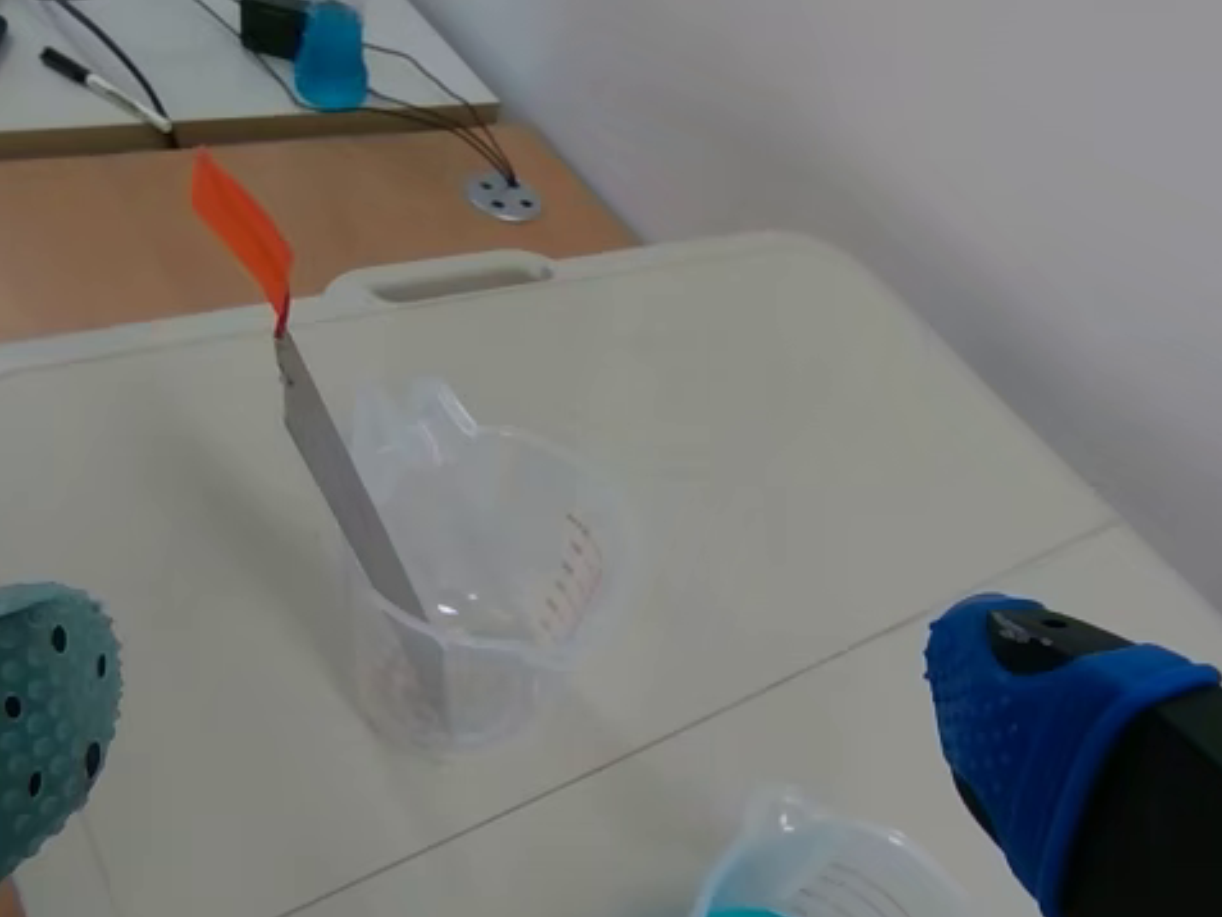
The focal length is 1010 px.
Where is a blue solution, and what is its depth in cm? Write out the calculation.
Pixel: (331, 73)
Edge pixels: (298, 55), (362, 55)
Apparent span = 362 - 298 = 64 px
True span ≈ 5.9 cm
Depth = focal length · true span / apparent span = 1010 · 5.9 / 64 = 93.1 cm
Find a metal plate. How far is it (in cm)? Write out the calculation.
Pixel: (508, 201)
Edge pixels: (466, 185), (542, 210)
Apparent span = √((542 - 466)² + (210 - 185)²) = 80 px
True span ≈ 7.5 cm
Depth = focal length · true span / apparent span = 1010 · 7.5 / 80 = 94.7 cm
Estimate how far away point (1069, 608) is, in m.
0.505
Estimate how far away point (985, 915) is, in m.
0.388
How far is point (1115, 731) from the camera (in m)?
0.086
